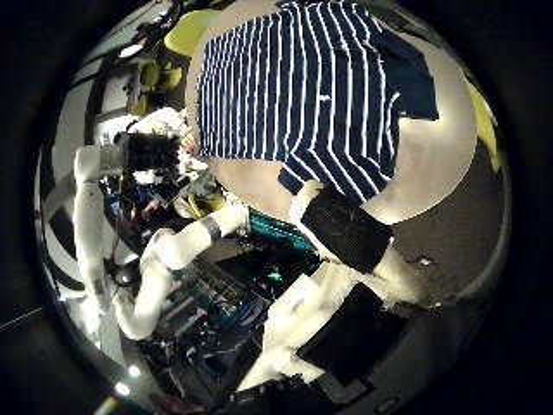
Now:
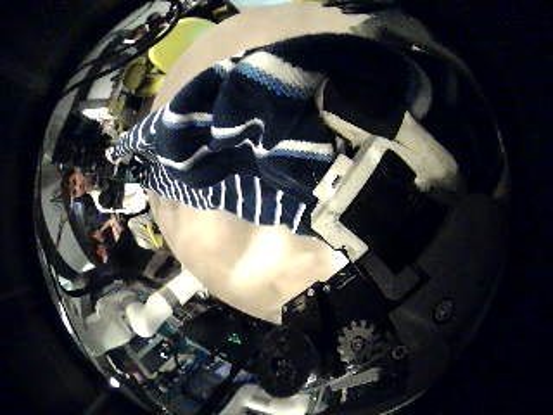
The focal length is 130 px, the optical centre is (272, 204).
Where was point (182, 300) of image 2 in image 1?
[224, 230]
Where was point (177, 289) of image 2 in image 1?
[219, 219]
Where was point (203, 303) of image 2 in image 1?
[245, 241]
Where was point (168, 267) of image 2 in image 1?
hidden
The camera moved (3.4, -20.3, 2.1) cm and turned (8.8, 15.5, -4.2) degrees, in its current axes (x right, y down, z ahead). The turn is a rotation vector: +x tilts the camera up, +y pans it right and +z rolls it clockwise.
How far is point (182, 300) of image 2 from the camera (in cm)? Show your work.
Same point in image 1: (224, 230)
Lens distortion: too large to triangulate
Estimated depth ≈ 32.1 cm
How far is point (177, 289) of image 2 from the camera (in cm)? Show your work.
Same point in image 1: (219, 219)
Lens distortion: too large to triangulate
Estimated depth ≈ 32.8 cm
